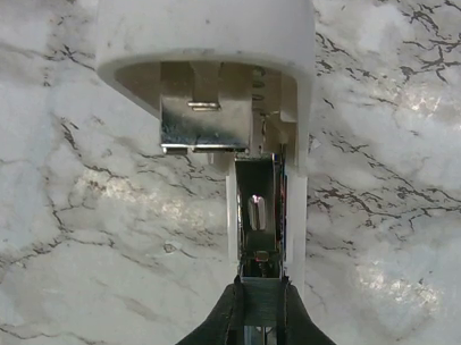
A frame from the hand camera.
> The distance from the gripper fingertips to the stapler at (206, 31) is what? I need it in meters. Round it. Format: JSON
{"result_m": 0.11}
